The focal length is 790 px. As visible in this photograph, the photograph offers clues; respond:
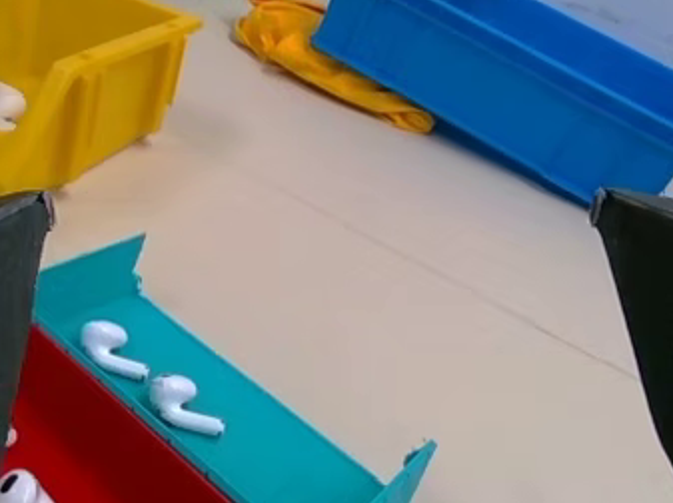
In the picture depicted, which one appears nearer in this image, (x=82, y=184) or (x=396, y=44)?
(x=82, y=184)

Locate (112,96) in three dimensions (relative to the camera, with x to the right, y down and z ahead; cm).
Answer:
(-12.0, -8.3, 40.8)

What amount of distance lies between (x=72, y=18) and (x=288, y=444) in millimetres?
326

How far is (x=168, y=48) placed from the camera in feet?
1.45

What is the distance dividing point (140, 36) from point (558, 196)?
35.6cm

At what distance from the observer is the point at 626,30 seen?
77.2 centimetres

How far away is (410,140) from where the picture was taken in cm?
63.4

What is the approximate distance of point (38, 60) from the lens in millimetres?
503

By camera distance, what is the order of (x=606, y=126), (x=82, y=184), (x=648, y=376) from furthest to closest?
(x=606, y=126)
(x=82, y=184)
(x=648, y=376)

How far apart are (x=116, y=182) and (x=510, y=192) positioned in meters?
0.31

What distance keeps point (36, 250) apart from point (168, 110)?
457 millimetres

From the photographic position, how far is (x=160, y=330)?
0.34 m

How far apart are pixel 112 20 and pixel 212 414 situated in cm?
29.0

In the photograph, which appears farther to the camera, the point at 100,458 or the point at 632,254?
the point at 100,458

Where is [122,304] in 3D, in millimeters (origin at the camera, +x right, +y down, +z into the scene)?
(-94, 23, 341)

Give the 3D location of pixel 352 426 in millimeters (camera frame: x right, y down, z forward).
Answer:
(6, 71, 328)

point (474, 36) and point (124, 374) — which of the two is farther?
point (474, 36)

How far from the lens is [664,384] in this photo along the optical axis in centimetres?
8.9

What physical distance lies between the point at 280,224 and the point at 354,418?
152mm

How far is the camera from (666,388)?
3.50 inches

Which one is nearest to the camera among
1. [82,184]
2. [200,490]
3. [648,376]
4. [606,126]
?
[648,376]

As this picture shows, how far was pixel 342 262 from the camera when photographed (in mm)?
439

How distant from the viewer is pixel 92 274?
0.32 metres
